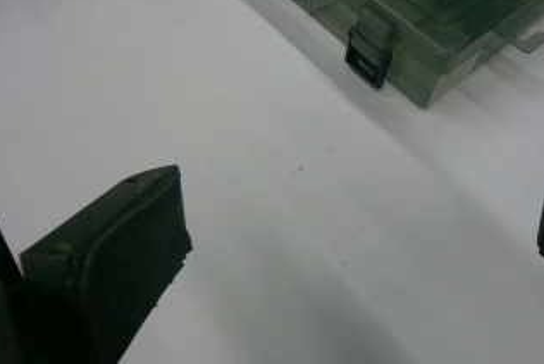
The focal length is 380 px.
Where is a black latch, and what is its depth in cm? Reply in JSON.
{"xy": [372, 31], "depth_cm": 18.3}
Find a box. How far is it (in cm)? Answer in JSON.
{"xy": [412, 31], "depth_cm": 16.9}
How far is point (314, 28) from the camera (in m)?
0.230
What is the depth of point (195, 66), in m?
0.213
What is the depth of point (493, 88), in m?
0.211
